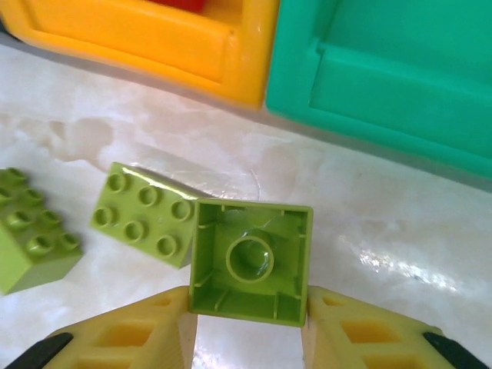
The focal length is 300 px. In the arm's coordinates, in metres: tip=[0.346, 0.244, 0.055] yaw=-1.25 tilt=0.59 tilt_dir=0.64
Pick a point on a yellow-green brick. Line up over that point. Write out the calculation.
Yellow-green brick: pixel (251, 260)
Where the gripper would land: (248, 302)
Gap right in the image ≈ 0.001 m
Gap up in the image ≈ 0.012 m
Image right, in the arm's axes = (cos(yaw), sin(yaw)) = (cos(-1.25), sin(-1.25)) = (0.315, -0.949)
Image up, in the arm's axes = (-sin(yaw), cos(yaw)) = (0.949, 0.315)
Move = gap right × image right + gap up × image up = 0.001 × (0.315, -0.949) + 0.012 × (0.949, 0.315) = (0.012, 0.003) m
Goal = tip + move = (0.346, 0.244) + (0.012, 0.003) = (0.358, 0.247) m
Distance to move = √(0.012² + 0.003²) = 0.012 m
Lined up before moving (within 0.02 m)? 0.012 < 0.02, so yes
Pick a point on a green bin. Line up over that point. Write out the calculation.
Green bin: pixel (384, 85)
Where the gripper would land: (248, 302)
Gap right in the image ≈ 0.043 m
Gap up in the image ≈ 0.066 m
Image right, in the arm's axes = (cos(yaw), sin(yaw)) = (cos(-1.25), sin(-1.25)) = (0.315, -0.949)
Image up, in the arm's axes = (-sin(yaw), cos(yaw)) = (0.949, 0.315)
Move = gap right × image right + gap up × image up = 0.043 × (0.315, -0.949) + 0.066 × (0.949, 0.315) = (0.076, -0.020) m
Goal = tip + move = (0.346, 0.244) + (0.076, -0.020) = (0.422, 0.224) m
Distance to move = √(0.076² + (-0.020)²) = 0.079 m
Lined up before moving (within 0.02 m)? 0.079 ≥ 0.02, so no
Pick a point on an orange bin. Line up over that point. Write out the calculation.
Orange bin: pixel (154, 34)
Where the gripper would land: (248, 302)
Gap right in the image ≈ -0.036 m
Gap up in the image ≈ 0.093 m
Image right, in the arm's axes = (cos(yaw), sin(yaw)) = (cos(-1.25), sin(-1.25)) = (0.315, -0.949)
Image up, in the arm's axes = (-sin(yaw), cos(yaw)) = (0.949, 0.315)
Move = gap right × image right + gap up × image up = -0.036 × (0.315, -0.949) + 0.093 × (0.949, 0.315) = (0.077, 0.063) m
Goal = tip + move = (0.346, 0.244) + (0.077, 0.063) = (0.423, 0.307) m
Distance to move = √(0.077² + 0.063²) = 0.099 m
Lined up before moving (within 0.02 m)? 0.099 ≥ 0.02, so no
